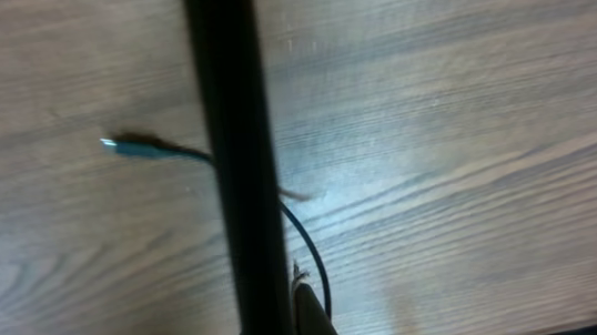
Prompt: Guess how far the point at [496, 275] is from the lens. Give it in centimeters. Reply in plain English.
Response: The estimated depth of the point at [496, 275] from the camera is 28.6 centimeters.

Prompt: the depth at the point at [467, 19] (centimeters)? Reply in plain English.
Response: Looking through the camera, the point at [467, 19] is about 19.0 centimeters away.

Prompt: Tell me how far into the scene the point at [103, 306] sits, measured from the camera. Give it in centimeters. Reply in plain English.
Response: The point at [103, 306] appears at a camera distance of 28.1 centimeters.

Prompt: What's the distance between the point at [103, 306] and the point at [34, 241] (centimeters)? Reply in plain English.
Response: Going straight from the point at [103, 306] to the point at [34, 241] covers 7.5 centimeters.

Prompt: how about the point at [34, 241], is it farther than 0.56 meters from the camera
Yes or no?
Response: no

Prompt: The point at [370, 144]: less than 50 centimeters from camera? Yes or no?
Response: yes

